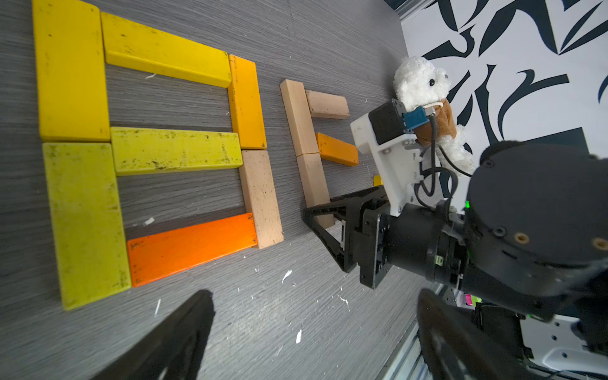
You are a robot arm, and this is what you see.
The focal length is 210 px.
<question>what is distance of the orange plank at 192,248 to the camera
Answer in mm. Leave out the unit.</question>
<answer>160</answer>
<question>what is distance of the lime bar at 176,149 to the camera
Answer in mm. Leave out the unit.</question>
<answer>165</answer>
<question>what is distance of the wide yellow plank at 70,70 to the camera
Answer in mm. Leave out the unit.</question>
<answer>133</answer>
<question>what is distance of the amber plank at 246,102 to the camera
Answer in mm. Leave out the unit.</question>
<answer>216</answer>
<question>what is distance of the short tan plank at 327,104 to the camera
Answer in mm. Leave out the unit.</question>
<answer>310</answer>
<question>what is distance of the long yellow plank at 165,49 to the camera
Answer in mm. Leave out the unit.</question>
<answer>172</answer>
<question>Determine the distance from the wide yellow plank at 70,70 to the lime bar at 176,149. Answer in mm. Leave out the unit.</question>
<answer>70</answer>
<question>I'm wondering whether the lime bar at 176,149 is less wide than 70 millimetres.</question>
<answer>yes</answer>
